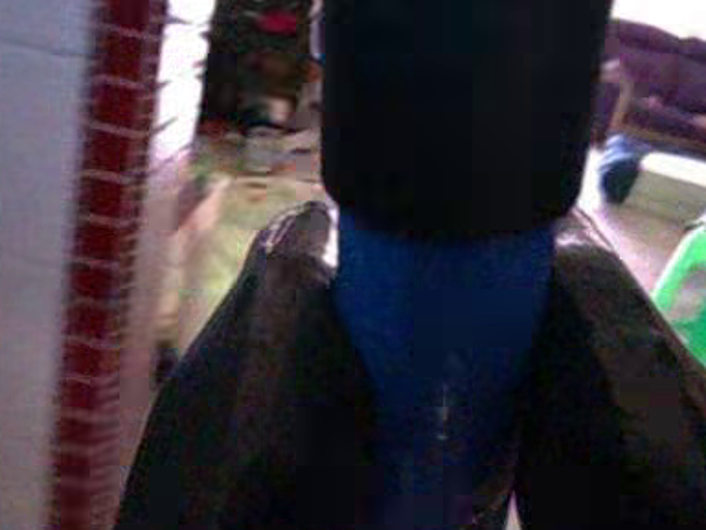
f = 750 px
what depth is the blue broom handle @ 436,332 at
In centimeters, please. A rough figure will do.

7cm from the camera.

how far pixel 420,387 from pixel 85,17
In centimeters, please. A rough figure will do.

I get 74cm.

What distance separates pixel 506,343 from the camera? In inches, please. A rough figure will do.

Pixel 506,343 sits about 3in away.

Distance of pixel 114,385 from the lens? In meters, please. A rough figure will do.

I'd say 0.86m.

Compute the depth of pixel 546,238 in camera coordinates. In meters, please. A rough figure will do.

0.06m or so.

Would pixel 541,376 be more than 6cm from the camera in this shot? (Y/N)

Y

